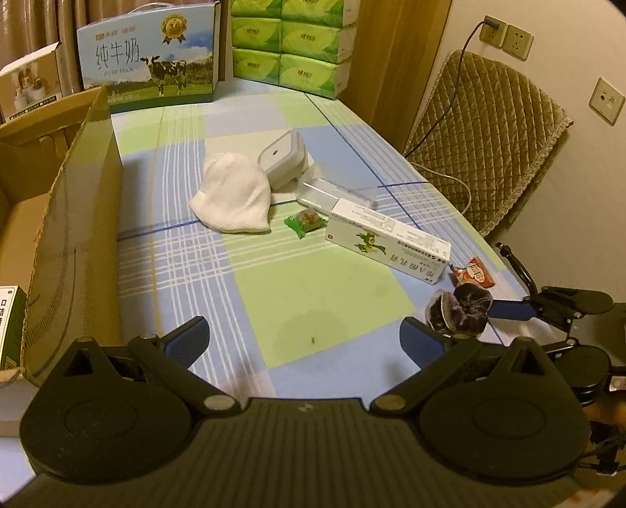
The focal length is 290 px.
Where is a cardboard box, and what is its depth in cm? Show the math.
Location: (357, 228)
Edges: (379, 262), (397, 220)
Apparent size = √((397 − 379)² + (262 − 220)²) = 46 px
True size ≈ 4.6 cm
Depth = focal length × true size / apparent size = 290 × 4.6 / 46 = 29.0 cm
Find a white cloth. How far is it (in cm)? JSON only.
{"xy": [231, 201], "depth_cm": 29.0}
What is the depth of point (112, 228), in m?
0.251
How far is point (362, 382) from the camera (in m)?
0.209
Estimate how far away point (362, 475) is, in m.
0.038
